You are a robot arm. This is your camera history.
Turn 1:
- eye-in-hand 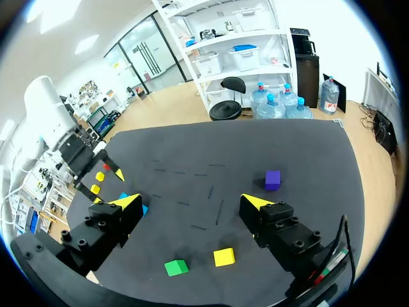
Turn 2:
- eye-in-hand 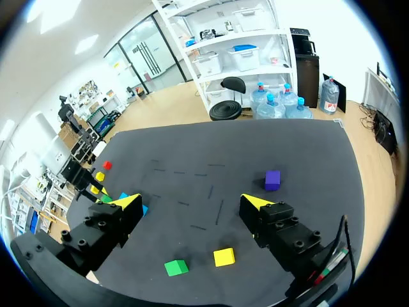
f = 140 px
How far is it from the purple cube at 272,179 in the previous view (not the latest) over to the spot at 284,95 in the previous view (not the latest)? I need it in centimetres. 106.2
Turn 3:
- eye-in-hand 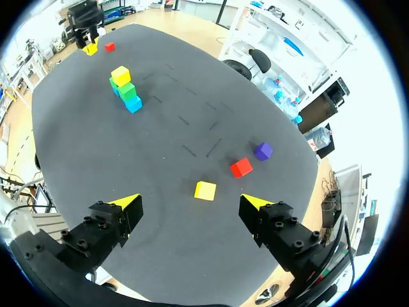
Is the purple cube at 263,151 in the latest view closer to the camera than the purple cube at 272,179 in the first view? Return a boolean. False
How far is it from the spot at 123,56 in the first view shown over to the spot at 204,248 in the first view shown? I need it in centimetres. 463.2
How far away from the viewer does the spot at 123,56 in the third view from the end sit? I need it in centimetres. 295.0
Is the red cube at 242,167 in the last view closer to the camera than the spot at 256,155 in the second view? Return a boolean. True
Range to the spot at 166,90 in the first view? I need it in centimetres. 350.7
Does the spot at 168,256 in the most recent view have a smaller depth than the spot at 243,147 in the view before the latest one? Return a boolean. True
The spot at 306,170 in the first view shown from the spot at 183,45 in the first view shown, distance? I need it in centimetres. 166.1
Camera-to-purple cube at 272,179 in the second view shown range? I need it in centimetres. 22.9
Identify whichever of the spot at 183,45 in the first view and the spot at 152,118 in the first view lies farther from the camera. spot at 152,118 in the first view
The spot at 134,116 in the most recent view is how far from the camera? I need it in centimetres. 28.3
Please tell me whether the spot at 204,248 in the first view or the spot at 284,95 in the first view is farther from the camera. spot at 284,95 in the first view
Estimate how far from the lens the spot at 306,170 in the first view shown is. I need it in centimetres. 22.8
